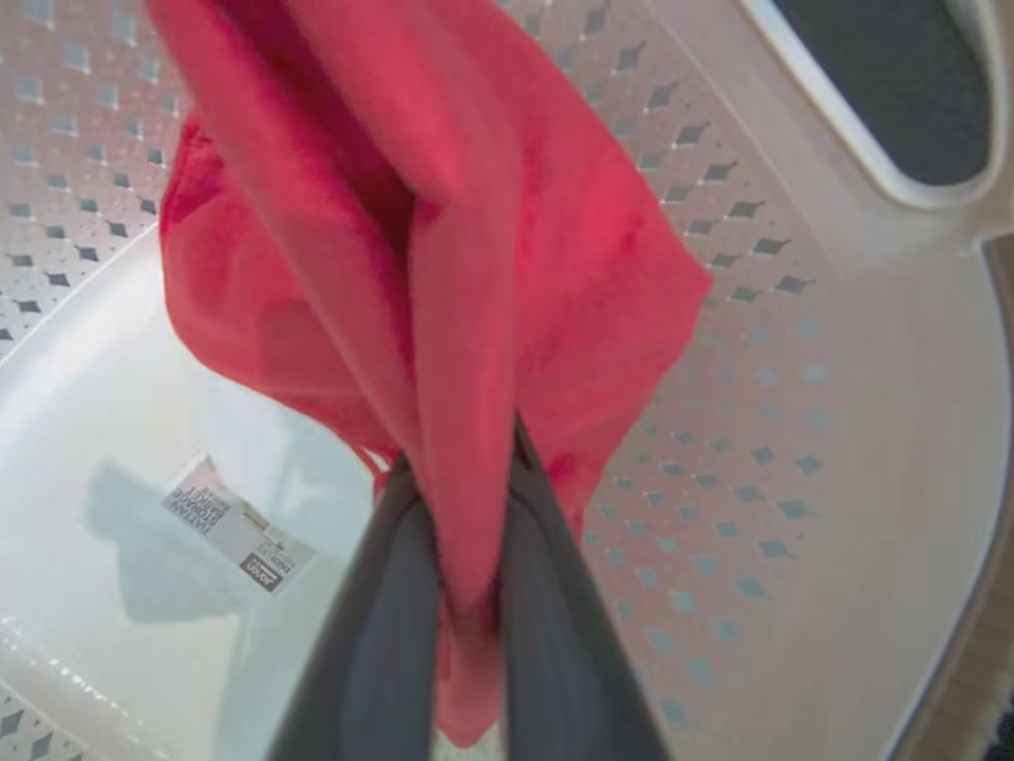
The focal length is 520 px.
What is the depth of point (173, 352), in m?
0.194
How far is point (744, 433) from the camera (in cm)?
16.6
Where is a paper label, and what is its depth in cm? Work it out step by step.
Pixel: (238, 526)
Edges: (182, 478), (294, 578)
Size in pixels = sqrt((294 - 182)^2 + (578 - 478)^2) = 150 px
Physical size ≈ 5.9 cm
Distance = focal length * physical size / size in pixels = 520 * 5.9 / 150 = 20.5 cm
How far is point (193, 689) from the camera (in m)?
0.195
